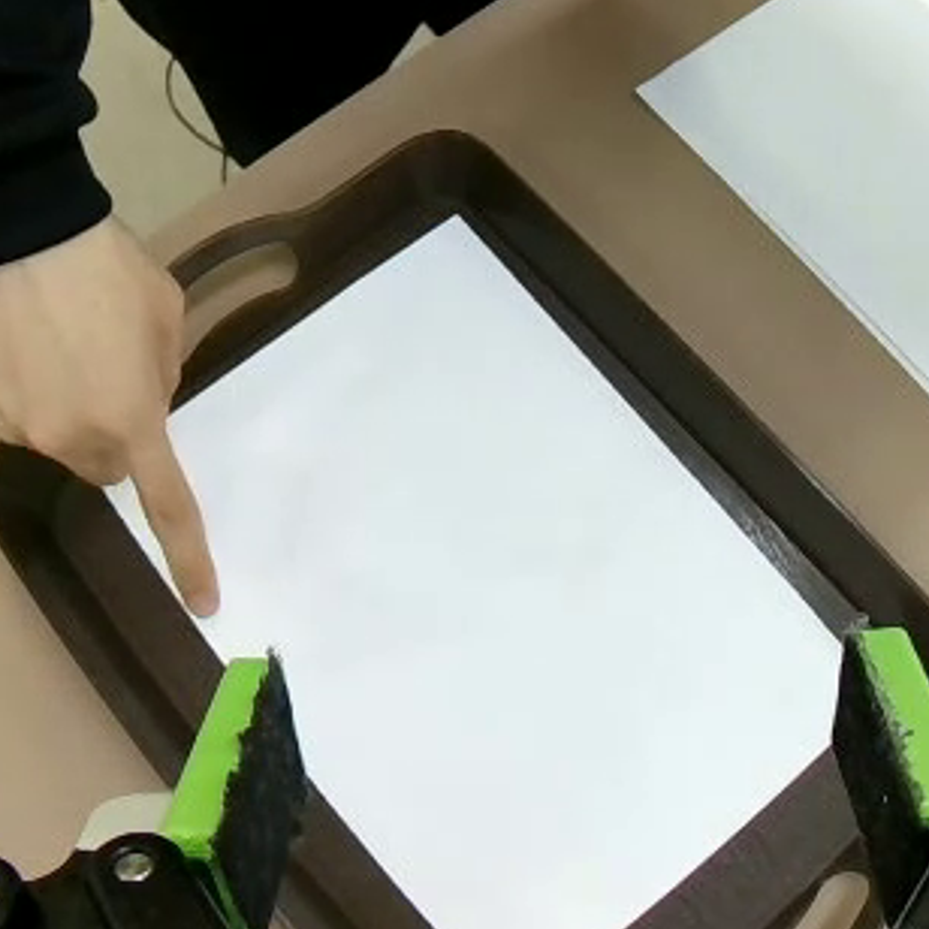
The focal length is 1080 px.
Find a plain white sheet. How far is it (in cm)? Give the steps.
Pixel: (514, 610)
Endpoints: (262, 354), (701, 860)
Size in the image = √((701 − 262)² + (860 − 354)²) = 670 px
Physical size ≈ 29.7 cm
Depth = focal length × physical size ÷ size in the image = 1080 × 29.7 ÷ 670 = 47.9 cm
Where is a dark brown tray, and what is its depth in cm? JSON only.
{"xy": [64, 538], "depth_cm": 45.2}
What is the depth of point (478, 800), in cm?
42.7
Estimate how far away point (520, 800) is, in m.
0.428
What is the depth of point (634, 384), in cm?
49.6
